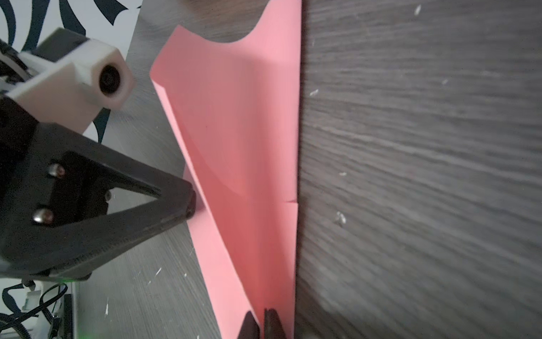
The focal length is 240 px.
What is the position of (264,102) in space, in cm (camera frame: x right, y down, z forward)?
(-0.4, -3.0, 12.1)

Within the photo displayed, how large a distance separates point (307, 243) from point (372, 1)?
0.091m

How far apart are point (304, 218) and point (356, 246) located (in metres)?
0.023

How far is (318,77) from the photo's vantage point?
0.107 meters

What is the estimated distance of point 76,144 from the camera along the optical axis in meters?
0.122

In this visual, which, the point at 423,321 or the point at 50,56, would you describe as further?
the point at 50,56

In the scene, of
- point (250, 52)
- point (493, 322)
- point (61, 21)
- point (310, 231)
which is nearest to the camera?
point (493, 322)

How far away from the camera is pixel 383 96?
8.5 centimetres

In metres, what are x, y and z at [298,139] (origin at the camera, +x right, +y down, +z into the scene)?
(0.012, -0.012, 0.107)

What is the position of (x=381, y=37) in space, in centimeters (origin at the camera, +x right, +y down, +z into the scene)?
(4.0, -4.4, 9.0)

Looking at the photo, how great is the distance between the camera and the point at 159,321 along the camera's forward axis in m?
0.158

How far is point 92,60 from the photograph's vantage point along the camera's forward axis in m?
0.152

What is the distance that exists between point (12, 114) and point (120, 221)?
6.4 cm

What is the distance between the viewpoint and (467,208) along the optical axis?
0.062 metres

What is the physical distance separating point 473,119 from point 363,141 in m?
0.029

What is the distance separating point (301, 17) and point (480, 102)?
0.290 ft

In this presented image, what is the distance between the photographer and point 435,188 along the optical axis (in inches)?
2.67

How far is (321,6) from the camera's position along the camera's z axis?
0.116 meters

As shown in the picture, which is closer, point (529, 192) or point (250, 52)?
point (529, 192)

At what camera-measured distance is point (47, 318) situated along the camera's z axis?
34.3cm

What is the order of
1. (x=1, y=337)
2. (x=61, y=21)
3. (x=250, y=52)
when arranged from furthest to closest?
(x=61, y=21) > (x=1, y=337) > (x=250, y=52)

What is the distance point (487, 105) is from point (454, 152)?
0.043ft

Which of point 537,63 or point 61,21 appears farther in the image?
point 61,21
